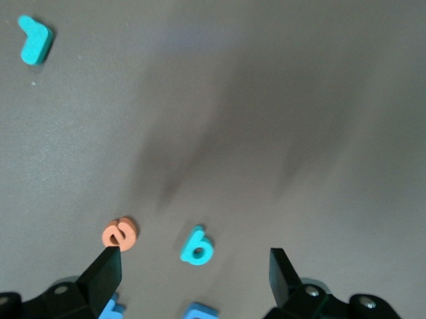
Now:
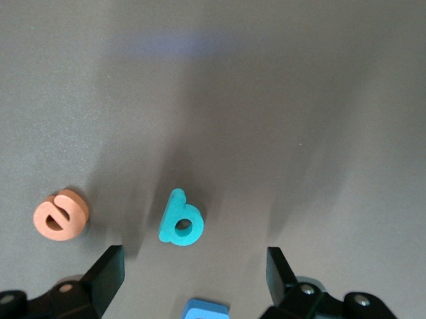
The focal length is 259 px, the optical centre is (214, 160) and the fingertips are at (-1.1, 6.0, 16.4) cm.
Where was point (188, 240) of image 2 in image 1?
[200, 262]
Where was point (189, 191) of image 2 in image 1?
[206, 228]
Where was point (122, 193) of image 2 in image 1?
[161, 223]
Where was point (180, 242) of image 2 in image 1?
[194, 262]
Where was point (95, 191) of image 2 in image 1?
[144, 220]
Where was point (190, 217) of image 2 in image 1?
[204, 246]
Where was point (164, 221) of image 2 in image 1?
[186, 247]
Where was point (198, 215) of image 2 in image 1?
[210, 246]
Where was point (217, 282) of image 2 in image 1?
[213, 293]
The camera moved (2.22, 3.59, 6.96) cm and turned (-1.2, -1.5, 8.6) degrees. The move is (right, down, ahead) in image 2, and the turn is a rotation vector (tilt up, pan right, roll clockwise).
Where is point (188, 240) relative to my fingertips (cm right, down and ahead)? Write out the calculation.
In image 1: (200, 262)
Lens distortion: small
Without the rotation = (200, 262) rotated by (1.2, 1.5, -8.6) degrees = (222, 256)
Disparity in x = 222 − 188 = 34 px
Pixels from centre = 222 − 214 = 8 px
Depth = (focal length × move right − pixels from centre × move ahead) / disparity = (259 × 2.22 − 8 × 6.96) / 34 = (574.98 − 55.68) / 34 = 519.3 / 34 = 15.3 cm
Right of the camera = (x − centre x) × depth / focal length = (188 − 214) × 15.3 / 259 = -1.5 cm
Down from the camera = (y − centre y) × depth / focal length = (240 − 160) × 15.3 / 259 = 4.7 cm
From the fingertips = (right, down, depth) − fingertips = (-1.5, 4.7, 15.3) − (-1.1, 6.0, 16.4) = (-0.4, -1.3, -1.1) cm
Between the fingers? maybe
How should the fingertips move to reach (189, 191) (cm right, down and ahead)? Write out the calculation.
In image 1: (206, 228)
Lens distortion: small
Without the rotation = (206, 228) rotated by (1.2, 1.5, -8.6) degrees = (223, 222)
Disparity in x = 223 − 189 = 34 px
Pixels from centre = 223 − 214 = 9 px
Depth = (focal length × move right − pixels from centre × move ahead) / disparity = (259 × 2.22 − 9 × 6.96) / 34 = (574.98 − 62.64) / 34 = 512.34 / 34 = 15.1 cm
Right of the camera = (x − centre x) × depth / focal length = (189 − 214) × 15.1 / 259 = -1.5 cm
Down from the camera = (y − centre y) × depth / focal length = (191 − 160) × 15.1 / 259 = 1.8 cm
From the fingertips = (right, down, depth) − fingertips = (-1.5, 1.8, 15.1) − (-1.1, 6.0, 16.4) = (-0.4, -4.2, -1.3) cm
Between the fingers? no
